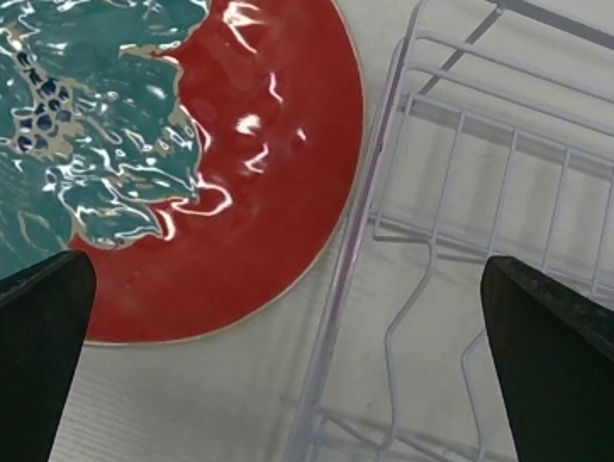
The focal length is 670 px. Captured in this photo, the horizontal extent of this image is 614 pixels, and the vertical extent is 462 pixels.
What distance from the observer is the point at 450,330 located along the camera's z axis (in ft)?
1.14

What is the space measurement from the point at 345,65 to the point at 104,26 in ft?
0.39

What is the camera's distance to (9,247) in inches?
11.69

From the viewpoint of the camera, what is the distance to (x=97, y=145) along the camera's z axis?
12.25 inches

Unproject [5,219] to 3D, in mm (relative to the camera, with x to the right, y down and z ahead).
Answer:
(-136, -5, 299)

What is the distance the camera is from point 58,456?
30.9 cm

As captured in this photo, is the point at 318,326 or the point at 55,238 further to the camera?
the point at 318,326

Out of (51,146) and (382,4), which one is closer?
(51,146)

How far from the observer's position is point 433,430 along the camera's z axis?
13.43 inches

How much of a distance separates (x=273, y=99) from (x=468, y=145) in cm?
11.0

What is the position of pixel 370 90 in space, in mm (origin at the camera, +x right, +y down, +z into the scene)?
(33, -73, 344)

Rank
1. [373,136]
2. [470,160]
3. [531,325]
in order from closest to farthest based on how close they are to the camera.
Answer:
[531,325] < [373,136] < [470,160]

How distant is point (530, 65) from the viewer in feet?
1.09

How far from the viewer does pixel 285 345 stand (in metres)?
0.33

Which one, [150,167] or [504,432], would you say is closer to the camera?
[150,167]

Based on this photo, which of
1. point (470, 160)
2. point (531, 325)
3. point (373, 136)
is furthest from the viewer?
point (470, 160)

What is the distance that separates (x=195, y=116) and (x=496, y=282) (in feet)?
0.69

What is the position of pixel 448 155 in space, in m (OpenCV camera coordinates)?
(0.075, -0.040, 0.352)

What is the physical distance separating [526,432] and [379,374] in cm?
21.6

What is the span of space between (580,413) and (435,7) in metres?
0.30

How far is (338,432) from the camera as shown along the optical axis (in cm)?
33.2

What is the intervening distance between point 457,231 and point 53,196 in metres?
0.20

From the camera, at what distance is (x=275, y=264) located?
0.31 metres
